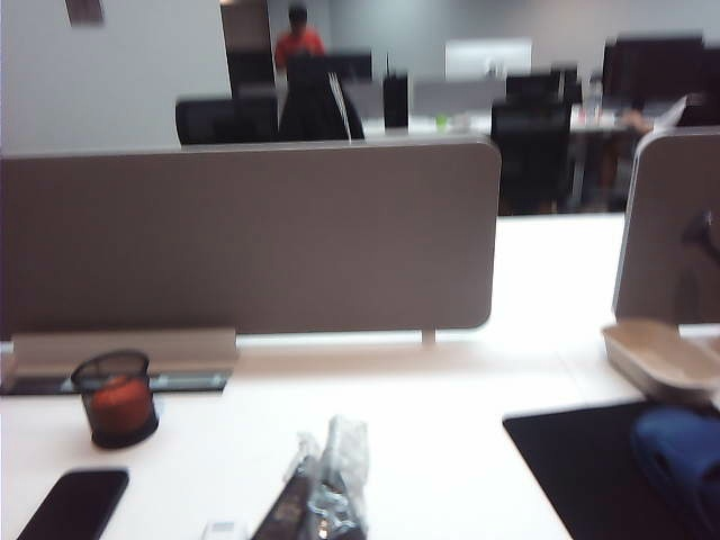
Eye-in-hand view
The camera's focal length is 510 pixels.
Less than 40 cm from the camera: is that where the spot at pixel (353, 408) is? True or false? False
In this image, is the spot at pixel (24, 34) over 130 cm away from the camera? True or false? True
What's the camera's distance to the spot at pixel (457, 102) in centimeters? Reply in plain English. The spot at pixel (457, 102) sits about 388 cm away.
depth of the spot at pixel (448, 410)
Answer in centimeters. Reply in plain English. The camera is 71 cm from the spot at pixel (448, 410).
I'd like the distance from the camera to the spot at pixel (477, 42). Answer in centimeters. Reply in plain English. 398 cm from the camera.
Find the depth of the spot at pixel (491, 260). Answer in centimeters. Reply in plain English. Looks like 81 cm.
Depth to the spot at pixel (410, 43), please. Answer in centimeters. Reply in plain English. The spot at pixel (410, 43) sits about 405 cm away.
